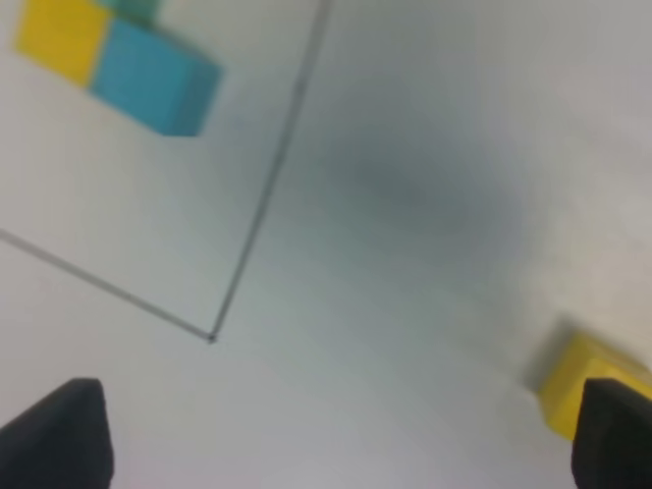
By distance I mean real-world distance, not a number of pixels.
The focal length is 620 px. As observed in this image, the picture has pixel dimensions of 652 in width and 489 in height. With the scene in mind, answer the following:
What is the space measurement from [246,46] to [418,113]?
0.300 ft

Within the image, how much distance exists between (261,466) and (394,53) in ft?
0.802

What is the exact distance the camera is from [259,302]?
34.4 centimetres

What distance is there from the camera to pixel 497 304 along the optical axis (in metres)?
0.311

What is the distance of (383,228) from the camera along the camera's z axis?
1.037 ft

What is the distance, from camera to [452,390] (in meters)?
0.328

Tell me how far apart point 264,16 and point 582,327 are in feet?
0.707

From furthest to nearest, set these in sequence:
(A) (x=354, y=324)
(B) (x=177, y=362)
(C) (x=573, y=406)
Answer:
(B) (x=177, y=362)
(A) (x=354, y=324)
(C) (x=573, y=406)

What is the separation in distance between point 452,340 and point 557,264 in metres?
0.065

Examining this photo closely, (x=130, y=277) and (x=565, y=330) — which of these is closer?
(x=565, y=330)

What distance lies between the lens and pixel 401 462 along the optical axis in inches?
13.58

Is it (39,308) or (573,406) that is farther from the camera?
(39,308)

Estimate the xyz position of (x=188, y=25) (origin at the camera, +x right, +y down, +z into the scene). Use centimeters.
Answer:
(-6.9, -10.9, 31.7)

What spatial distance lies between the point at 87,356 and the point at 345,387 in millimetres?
162

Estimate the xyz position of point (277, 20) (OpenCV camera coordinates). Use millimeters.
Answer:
(-23, -107, 302)

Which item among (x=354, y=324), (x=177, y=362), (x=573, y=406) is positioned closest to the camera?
(x=573, y=406)

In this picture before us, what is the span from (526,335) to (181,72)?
207 mm

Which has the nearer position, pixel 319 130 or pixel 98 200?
pixel 319 130

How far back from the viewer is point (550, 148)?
0.945ft

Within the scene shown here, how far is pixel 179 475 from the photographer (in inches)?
15.18

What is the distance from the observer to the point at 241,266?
0.341 metres

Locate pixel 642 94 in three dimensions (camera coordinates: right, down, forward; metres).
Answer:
(0.139, -0.064, 0.273)

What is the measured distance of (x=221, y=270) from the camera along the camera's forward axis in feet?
1.130
